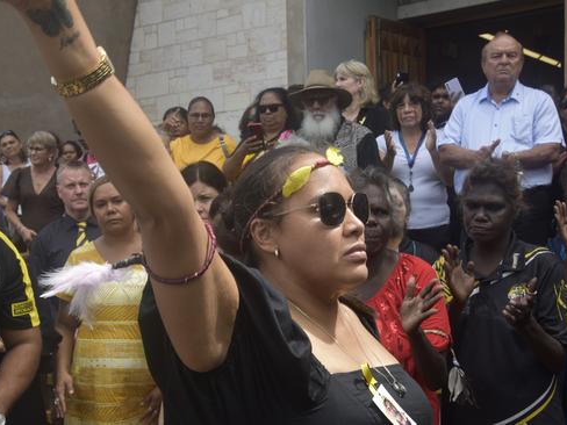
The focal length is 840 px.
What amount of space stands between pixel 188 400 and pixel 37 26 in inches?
36.3

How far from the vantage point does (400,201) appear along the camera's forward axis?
187 inches

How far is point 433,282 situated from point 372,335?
848mm

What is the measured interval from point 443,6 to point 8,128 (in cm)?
671

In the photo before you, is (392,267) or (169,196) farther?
(392,267)

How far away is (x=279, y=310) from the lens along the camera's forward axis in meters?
1.92

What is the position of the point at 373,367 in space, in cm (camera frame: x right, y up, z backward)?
(25, -44, -237)

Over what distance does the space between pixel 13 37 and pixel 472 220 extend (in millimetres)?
10044

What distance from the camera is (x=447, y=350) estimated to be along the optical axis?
3.99 m

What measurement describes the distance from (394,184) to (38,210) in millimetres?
4452

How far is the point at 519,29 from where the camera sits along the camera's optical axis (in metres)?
13.5

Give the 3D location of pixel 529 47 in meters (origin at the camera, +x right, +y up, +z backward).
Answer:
(3.96, 2.67, -13.61)

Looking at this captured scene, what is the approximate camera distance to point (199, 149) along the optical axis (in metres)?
8.14

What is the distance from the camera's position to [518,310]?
3.97 m

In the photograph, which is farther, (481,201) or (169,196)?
(481,201)

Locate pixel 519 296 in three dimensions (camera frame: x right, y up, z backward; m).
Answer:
(1.12, -0.40, -4.00)

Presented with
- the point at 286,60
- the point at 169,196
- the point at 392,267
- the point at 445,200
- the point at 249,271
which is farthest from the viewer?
the point at 286,60

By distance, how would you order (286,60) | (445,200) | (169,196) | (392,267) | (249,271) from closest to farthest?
(169,196), (249,271), (392,267), (445,200), (286,60)

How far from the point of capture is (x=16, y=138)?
33.4 ft

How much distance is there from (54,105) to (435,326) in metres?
10.5

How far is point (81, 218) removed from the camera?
6.00 metres

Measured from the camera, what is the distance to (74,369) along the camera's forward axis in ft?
14.4

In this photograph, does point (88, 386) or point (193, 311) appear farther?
point (88, 386)
